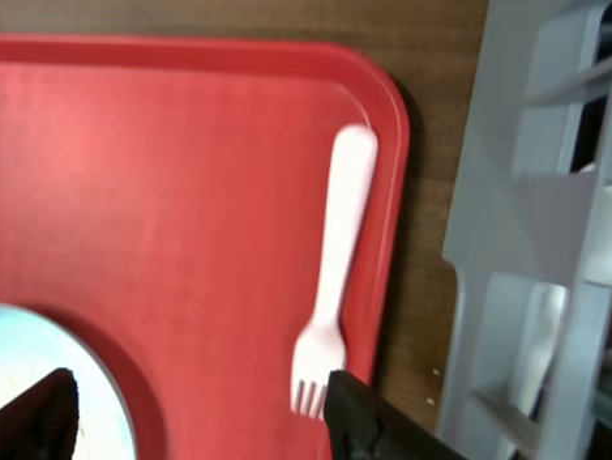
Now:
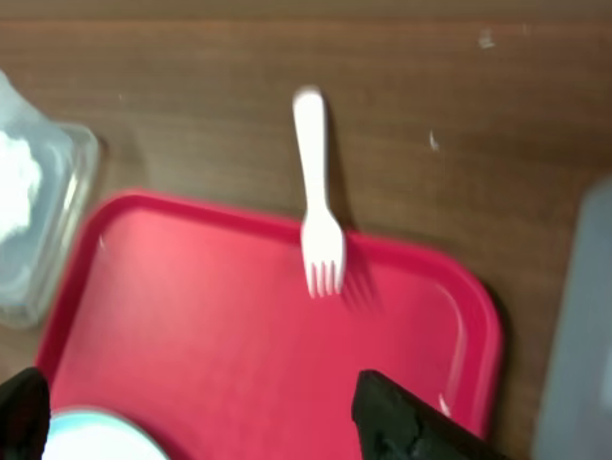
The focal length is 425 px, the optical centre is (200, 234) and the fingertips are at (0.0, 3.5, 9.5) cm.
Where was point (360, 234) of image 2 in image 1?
[252, 42]
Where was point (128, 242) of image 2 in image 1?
out of view
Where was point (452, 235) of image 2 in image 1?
[357, 29]
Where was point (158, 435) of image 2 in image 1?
[70, 322]
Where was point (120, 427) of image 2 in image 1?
[23, 318]
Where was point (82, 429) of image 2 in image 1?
out of view
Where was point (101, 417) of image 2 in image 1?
out of view
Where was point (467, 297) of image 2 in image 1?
[374, 94]
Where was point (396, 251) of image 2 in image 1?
[294, 53]
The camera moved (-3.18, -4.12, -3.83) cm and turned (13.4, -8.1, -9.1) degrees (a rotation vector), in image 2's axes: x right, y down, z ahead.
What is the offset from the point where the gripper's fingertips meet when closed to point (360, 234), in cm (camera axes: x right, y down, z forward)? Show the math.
Same point in image 1: (252, 42)
Lens distortion: small
Corrected for the turn = (252, 42) rotated by (-13.4, 8.1, 9.1) degrees = (330, 162)
Parallax in y = 162 − 234 = -72 px
Pixels from centre = 162 − 234 = -72 px
Depth = (focal length × move down − pixels from centre × move ahead) ÷ parallax = (425 × (-4.12) − (-72) × (-3.83)) ÷ (-72) = (-1751 − 275.76) ÷ (-72) = -2026.76 ÷ (-72) = 28.1 cm
Right of the camera = (x − centre x) × depth ÷ focal length = (360 − 200) × 28.1 ÷ 425 = 10.6 cm
Down from the camera = (y − centre y) × depth ÷ focal length = (234 − 234) × 28.1 ÷ 425 = 0.0 cm
Offset = (right, down, depth) − fingertips = (10.6, 0.0, 28.1) − (0.0, 3.5, 9.5) = (10.6, -3.5, 18.6) cm
Between the fingers? no
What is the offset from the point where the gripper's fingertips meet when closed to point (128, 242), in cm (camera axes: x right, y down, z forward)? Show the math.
Same point in image 1: out of view, so can't triangulate
Depth by eye ≈ 35.2 cm
Right of the camera = (x − centre x) × depth ÷ focal length = (128 − 200) × 35.2 ÷ 425 = -6.0 cm
Down from the camera = (y − centre y) × depth ÷ focal length = (242 − 234) × 35.2 ÷ 425 = 0.7 cm
Offset = (right, down, depth) − fingertips = (-6.0, 0.7, 35.2) − (0.0, 3.5, 9.5) = (-6.0, -2.8, 25.7) cm
Between the fingers? no
